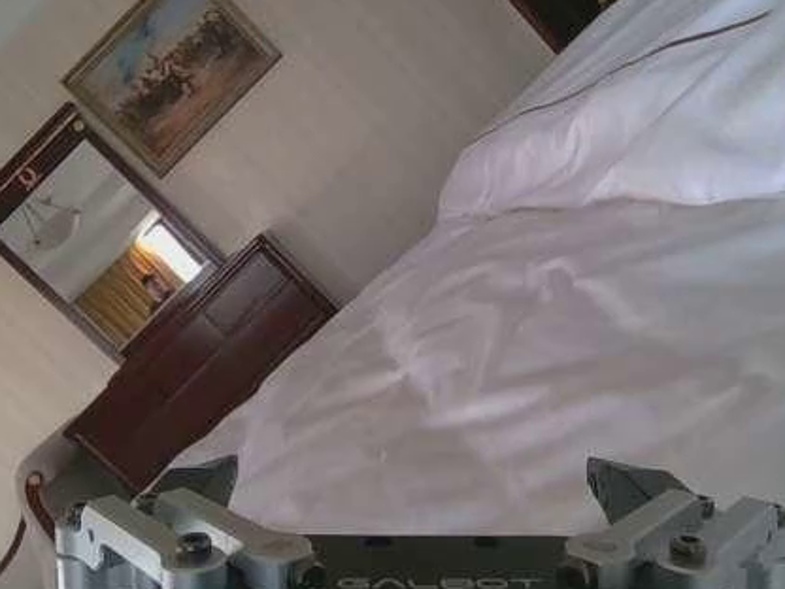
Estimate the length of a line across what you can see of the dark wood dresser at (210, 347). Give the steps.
True size ≈ 114.7 cm
Opposite edges: (99, 457), (294, 266)
Apparent size = sqrt((294 - 99)^2 + (457 - 266)^2) = 273 px
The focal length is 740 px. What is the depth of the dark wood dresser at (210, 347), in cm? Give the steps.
Depth = focal length * true size / apparent size = 740 * 114.7 / 273 = 310.9 cm
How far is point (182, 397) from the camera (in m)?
3.085
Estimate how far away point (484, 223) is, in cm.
116.9
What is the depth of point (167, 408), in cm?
308.5
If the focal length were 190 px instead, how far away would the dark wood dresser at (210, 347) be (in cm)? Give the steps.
Depth = focal length * true size / apparent size = 190 * 114.7 / 273 = 79.8 cm
